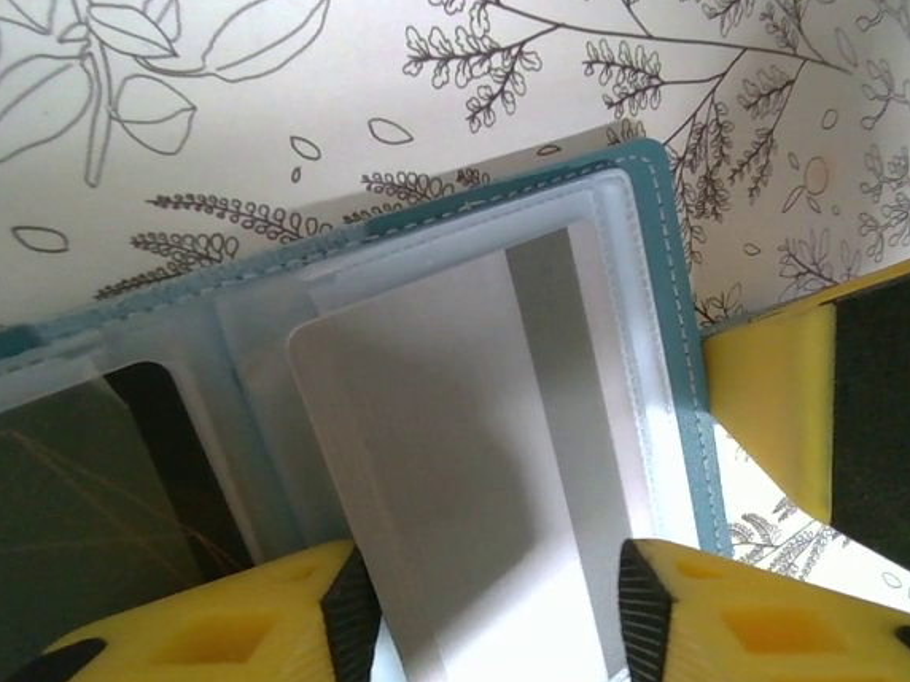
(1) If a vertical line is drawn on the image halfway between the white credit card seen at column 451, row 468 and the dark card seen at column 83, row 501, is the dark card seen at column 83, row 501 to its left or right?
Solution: left
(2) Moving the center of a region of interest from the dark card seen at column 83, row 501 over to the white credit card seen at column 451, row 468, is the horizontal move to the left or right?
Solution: right
